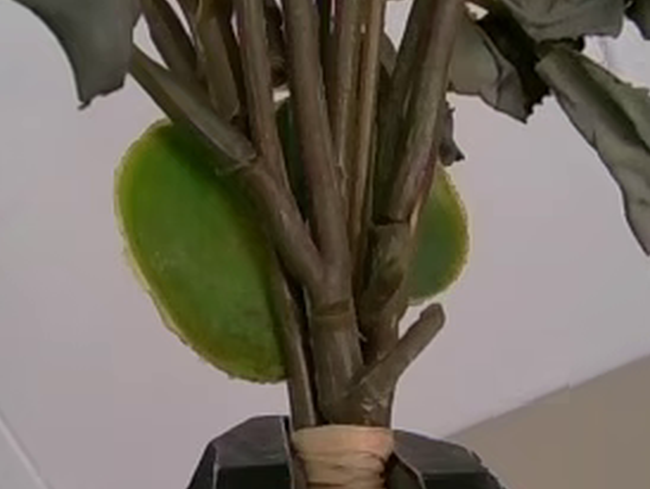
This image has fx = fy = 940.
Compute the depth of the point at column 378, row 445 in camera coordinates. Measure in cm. About 9.2 cm
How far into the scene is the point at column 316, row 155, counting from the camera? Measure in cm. About 10.4 cm
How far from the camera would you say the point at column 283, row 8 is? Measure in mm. About 106 mm
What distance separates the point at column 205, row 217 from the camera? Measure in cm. About 10.7 cm
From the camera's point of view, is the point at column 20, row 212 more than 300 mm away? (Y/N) Y
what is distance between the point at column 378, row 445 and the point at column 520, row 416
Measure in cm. About 48.5 cm
